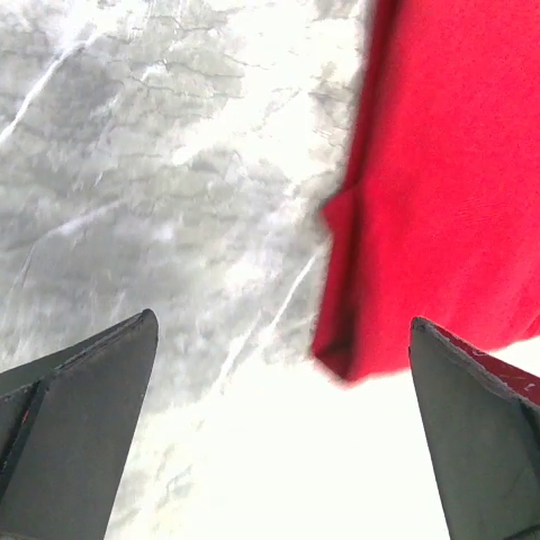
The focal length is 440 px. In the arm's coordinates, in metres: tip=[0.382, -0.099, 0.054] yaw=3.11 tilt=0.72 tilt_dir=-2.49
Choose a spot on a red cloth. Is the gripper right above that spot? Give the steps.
Red cloth: pixel (504, 168)
Where the gripper would land: (226, 276)
Error right in the image: about 0.134 m
Error up in the image: about 0.035 m
Image right, in the arm's axes = (cos(yaw), sin(yaw)) = (cos(3.11), sin(3.11)) = (-1.000, 0.032)
Image up, in the arm's axes = (-sin(yaw), cos(yaw)) = (-0.032, -1.000)
Move = error right * image right + error up * image up = 0.134 * (-1.000, 0.032) + 0.035 * (-0.032, -1.000) = (-0.135, -0.031) m
Goal = tip + move = (0.382, -0.099) + (-0.135, -0.031) = (0.247, -0.130) m
Distance to move = sqrt((-0.135)^2 + (-0.031)^2) = 0.139 m
Lined up (within 0.02 m)? 0.139 >= 0.02, so no
